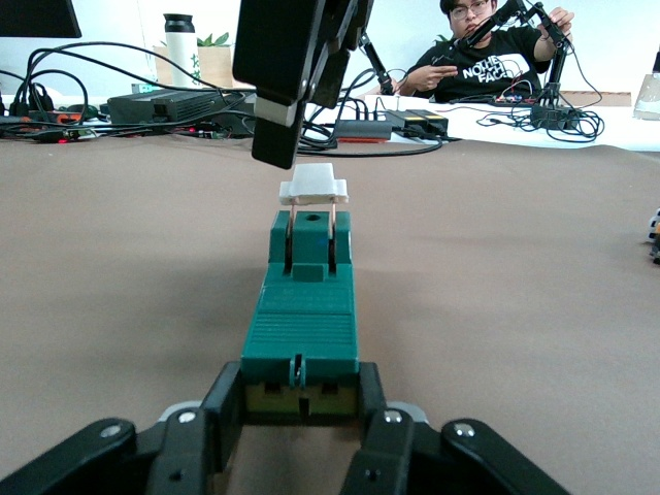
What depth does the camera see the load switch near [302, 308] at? 16.7cm
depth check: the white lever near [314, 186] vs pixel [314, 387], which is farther the white lever near [314, 186]
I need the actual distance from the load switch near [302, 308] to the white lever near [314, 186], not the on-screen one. 8.1cm
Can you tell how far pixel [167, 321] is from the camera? 20.8cm
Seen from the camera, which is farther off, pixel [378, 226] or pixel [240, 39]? pixel [378, 226]
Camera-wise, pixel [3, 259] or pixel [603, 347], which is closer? pixel [603, 347]
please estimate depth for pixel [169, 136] 64.4cm
